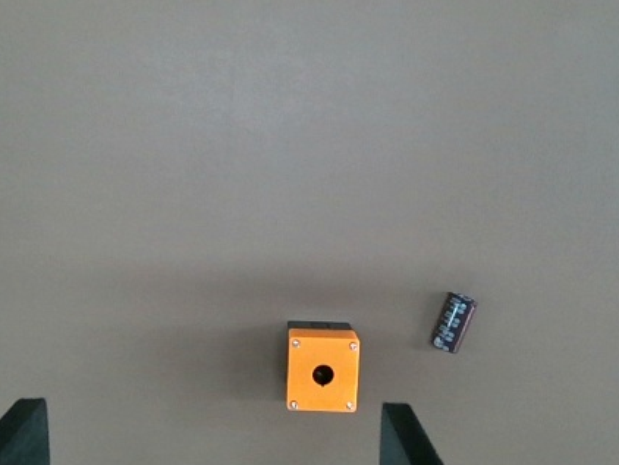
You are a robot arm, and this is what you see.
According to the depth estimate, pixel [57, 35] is 0.590 metres from the camera.
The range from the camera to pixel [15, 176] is 0.605 metres.
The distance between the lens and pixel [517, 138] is 0.645 metres.
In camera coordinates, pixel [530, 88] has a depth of 0.639 metres.
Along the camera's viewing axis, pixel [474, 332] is 0.669 metres out.
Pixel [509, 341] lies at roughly 0.674 metres from the camera.
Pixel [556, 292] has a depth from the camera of 0.671 metres.
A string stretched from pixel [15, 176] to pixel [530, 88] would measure 0.579 metres.
